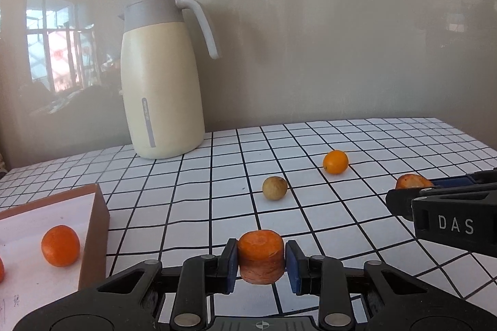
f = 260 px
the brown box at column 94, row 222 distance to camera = 19.7 centimeters
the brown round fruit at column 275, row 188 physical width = 2.8 centimeters
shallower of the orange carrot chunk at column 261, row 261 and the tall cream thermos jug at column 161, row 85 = the orange carrot chunk
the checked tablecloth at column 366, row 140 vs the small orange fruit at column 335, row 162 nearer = the small orange fruit
